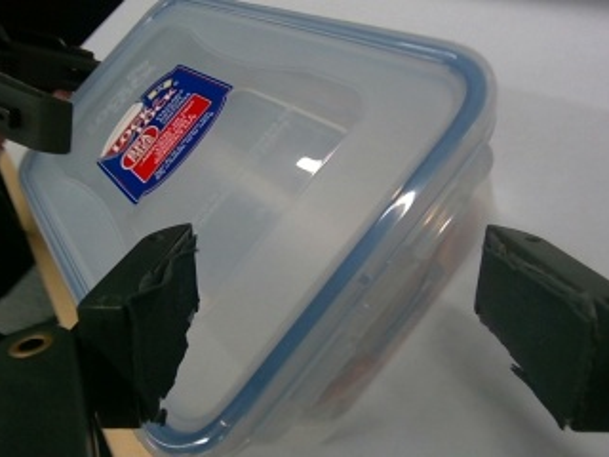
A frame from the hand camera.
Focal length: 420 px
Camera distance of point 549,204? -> 14.9 cm
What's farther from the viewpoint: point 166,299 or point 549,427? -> Point 549,427
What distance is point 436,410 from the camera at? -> 13.7 cm
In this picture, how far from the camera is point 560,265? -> 7.7 cm
